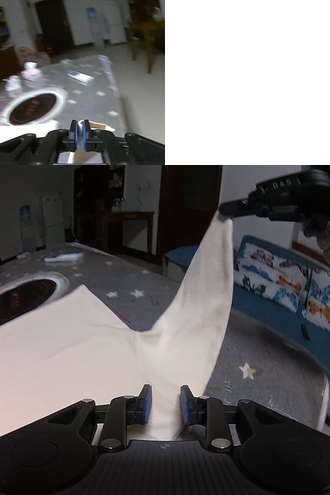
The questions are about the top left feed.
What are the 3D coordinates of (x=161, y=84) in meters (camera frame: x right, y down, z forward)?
(1.065, 0.016, 1.768)

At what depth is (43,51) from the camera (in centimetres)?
432.1

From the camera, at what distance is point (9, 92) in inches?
31.81

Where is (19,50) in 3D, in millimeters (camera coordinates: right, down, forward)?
(-1935, -982, 4131)

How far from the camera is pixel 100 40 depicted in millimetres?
4779

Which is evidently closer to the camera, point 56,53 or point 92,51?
point 92,51

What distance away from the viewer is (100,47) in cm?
447.6

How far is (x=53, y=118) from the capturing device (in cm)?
47.6

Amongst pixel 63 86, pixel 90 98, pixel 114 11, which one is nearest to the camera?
pixel 90 98

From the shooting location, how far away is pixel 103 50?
4.12m

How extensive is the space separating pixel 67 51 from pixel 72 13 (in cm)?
133.9

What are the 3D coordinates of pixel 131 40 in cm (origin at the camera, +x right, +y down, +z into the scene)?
(93.8, -80.6, 261.0)

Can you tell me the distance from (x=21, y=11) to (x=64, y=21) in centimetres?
152.4

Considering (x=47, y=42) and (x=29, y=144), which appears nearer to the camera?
(x=29, y=144)

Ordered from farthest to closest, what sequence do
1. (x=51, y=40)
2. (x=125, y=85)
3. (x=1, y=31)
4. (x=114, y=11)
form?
(x=51, y=40)
(x=114, y=11)
(x=1, y=31)
(x=125, y=85)

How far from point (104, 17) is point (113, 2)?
23.13 inches

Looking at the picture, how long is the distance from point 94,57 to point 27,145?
100.6 cm

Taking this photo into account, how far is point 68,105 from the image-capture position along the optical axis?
0.54 meters

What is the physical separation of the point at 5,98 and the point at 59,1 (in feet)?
15.10

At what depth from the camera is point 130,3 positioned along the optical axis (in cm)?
418.3

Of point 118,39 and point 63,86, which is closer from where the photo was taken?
point 63,86

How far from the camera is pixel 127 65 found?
2652 millimetres

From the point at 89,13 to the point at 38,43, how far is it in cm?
191.7
